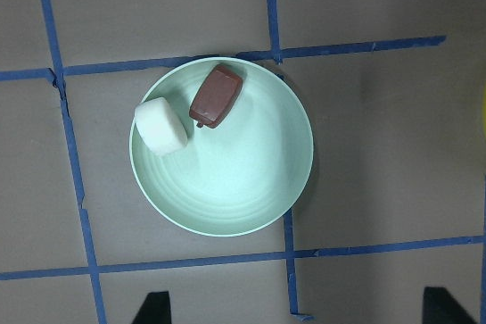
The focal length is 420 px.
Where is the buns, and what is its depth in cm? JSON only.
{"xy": [161, 127], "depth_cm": 41.6}
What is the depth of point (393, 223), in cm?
49.8
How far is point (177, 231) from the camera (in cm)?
49.7
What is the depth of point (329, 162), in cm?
47.7
